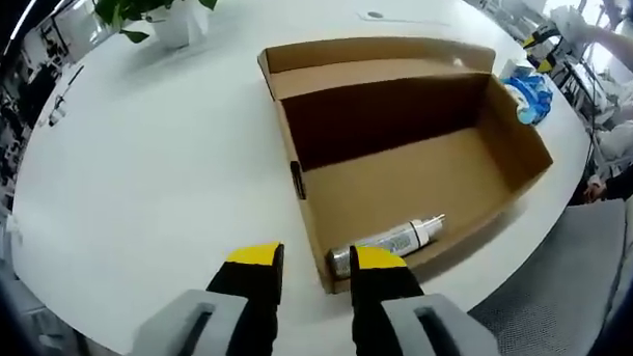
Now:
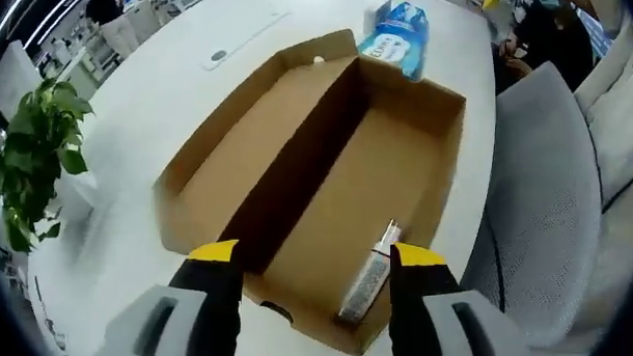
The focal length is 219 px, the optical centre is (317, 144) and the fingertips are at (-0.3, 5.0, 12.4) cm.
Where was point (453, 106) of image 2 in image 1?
[540, 164]
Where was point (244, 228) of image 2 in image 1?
[310, 116]
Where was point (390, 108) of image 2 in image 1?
[488, 137]
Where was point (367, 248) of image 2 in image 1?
[407, 219]
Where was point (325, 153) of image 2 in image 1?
[414, 129]
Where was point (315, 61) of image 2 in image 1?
[454, 61]
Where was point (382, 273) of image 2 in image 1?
[403, 247]
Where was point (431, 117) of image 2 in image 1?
[516, 165]
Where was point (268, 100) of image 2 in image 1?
[395, 62]
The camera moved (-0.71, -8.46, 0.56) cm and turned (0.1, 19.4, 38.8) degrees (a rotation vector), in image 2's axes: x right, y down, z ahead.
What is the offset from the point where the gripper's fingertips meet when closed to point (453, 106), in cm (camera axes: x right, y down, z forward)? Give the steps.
Same point in image 1: (540, 164)
Lens distortion: too large to triangulate
Depth ~ 23.8 cm
Right of the camera ~ 17.5 cm
Down from the camera ~ -4.8 cm
Offset = (right, down, depth) - fingertips = (17.5, -4.8, 23.8) - (-0.3, 5.0, 12.4) = (17.8, -9.8, 11.4) cm
Is that point where the fingertips would close? no
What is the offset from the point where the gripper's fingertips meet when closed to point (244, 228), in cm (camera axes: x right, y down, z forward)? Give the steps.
Same point in image 1: (310, 116)
Lens distortion: too large to triangulate
Depth ~ 18.9 cm
Right of the camera ~ -6.9 cm
Down from the camera ~ 8.0 cm
Offset = (right, down, depth) - fingertips = (-6.9, 8.0, 18.9) - (-0.3, 5.0, 12.4) = (-6.6, 3.0, 6.5) cm
Is that point where the fingertips would close? no
